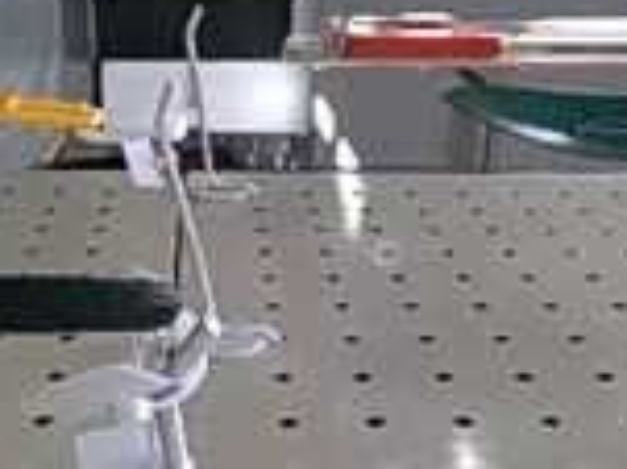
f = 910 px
Query: farther from camera: the surface at x=400, y=309 or the surface at x=396, y=230?
Result: The surface at x=396, y=230
Query: How far is the surface at x=18, y=188 away from the surface at x=429, y=188?
Result: 23.8 cm
Query: Which one is more in the foreground, the surface at x=516, y=255 or the surface at x=429, y=188?
Result: The surface at x=516, y=255
Query: How far off is the surface at x=570, y=39 from whoever took this picture?
Result: 50.5 cm
Query: Is the surface at x=566, y=238 less than 90 cm from the camera?
Result: Yep
